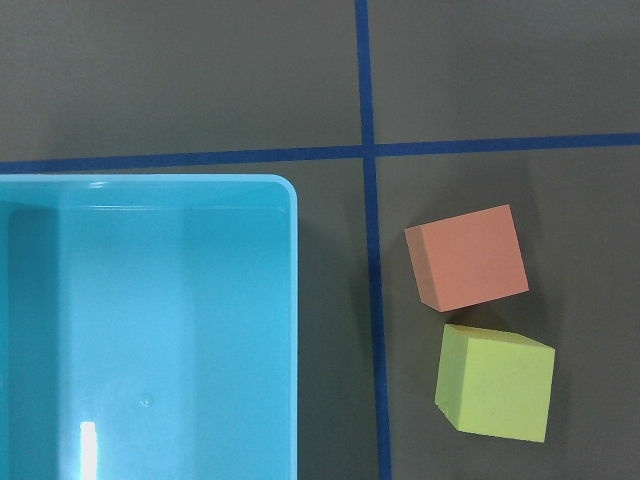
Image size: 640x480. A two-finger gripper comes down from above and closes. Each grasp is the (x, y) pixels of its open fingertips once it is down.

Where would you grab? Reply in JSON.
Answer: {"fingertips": [[442, 207], [462, 310]]}

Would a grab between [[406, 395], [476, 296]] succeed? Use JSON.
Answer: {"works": false, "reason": "slips"}

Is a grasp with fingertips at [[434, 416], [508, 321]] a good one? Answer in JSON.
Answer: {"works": true}

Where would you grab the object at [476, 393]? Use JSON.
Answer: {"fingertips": [[447, 424], [517, 325]]}

